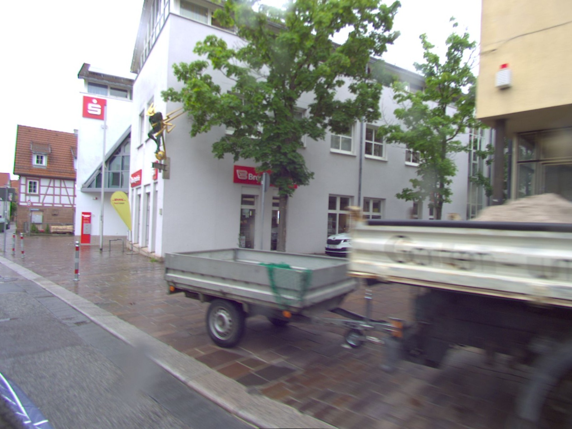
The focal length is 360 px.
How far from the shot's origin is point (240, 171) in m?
13.6

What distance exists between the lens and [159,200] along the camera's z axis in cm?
1285

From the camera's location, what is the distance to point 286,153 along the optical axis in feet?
35.9

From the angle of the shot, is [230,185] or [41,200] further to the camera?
[41,200]

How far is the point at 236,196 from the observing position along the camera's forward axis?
13.7 meters

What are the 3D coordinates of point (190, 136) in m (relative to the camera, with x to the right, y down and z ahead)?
(-3.40, -2.69, 12.74)

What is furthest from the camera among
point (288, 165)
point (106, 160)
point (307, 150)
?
point (106, 160)

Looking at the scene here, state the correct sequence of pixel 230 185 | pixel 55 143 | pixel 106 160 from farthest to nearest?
pixel 55 143 > pixel 106 160 > pixel 230 185

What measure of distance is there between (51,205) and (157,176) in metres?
29.1

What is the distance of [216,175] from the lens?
13248mm

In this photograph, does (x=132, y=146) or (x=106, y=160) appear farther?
(x=106, y=160)

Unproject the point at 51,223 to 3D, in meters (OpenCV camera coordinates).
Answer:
(-23.07, 0.86, 35.75)

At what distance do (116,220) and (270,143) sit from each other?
48.4 ft

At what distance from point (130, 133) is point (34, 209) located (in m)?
16.8

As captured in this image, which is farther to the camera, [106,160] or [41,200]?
[41,200]

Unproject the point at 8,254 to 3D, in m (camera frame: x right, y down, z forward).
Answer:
(-11.11, 1.55, 14.59)

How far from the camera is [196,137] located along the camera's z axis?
12847mm

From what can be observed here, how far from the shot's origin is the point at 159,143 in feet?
39.2

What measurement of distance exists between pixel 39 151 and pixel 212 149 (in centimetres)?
3087

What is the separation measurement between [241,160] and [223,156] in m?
2.08

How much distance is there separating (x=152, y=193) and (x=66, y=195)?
28.3 metres

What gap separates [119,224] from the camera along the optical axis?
72.5 ft

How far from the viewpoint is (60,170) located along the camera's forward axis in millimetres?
36227
